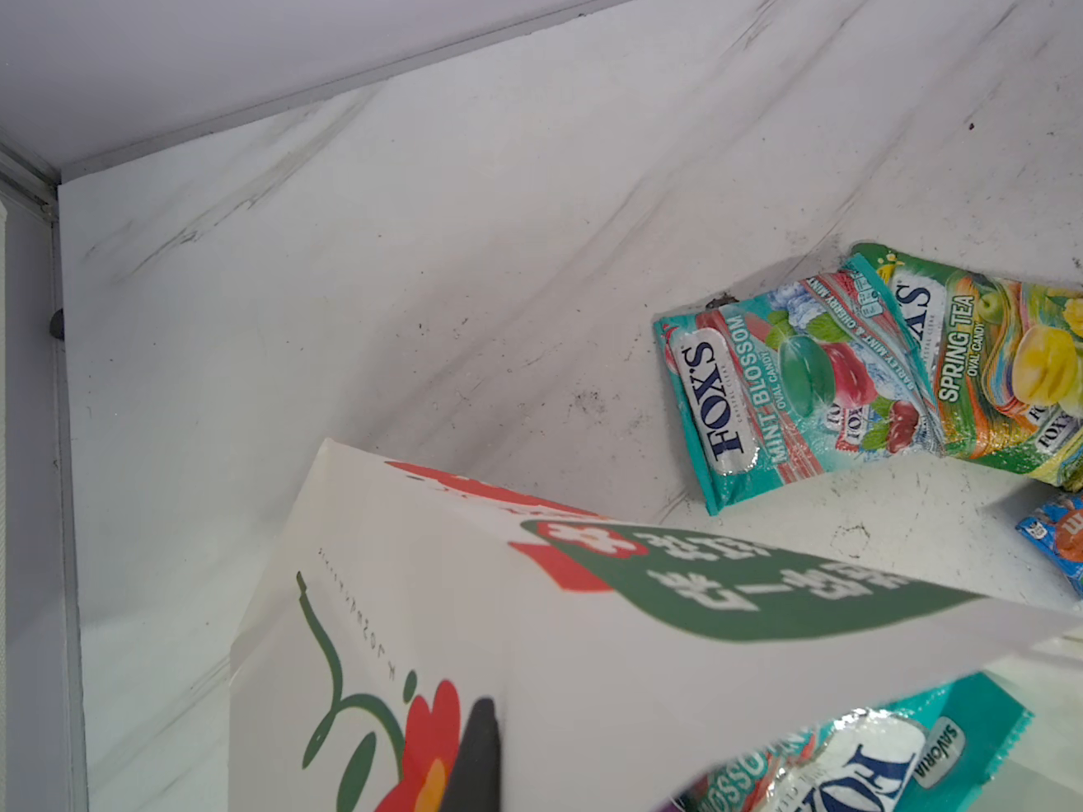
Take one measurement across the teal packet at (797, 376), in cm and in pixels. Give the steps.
True size ≈ 11.6 cm
Edges: (774, 290), (824, 471)
Apparent size = √((824 − 774)² + (471 − 290)²) = 188 px
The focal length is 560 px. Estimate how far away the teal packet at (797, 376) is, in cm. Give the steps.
Depth = focal length × true size ÷ apparent size = 560 × 11.6 ÷ 188 = 34.6 cm
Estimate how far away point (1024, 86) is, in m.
0.42
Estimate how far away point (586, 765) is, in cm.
6.6
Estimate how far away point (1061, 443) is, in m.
0.34
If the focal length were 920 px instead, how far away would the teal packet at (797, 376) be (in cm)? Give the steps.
Depth = focal length × true size ÷ apparent size = 920 × 11.6 ÷ 188 = 56.8 cm
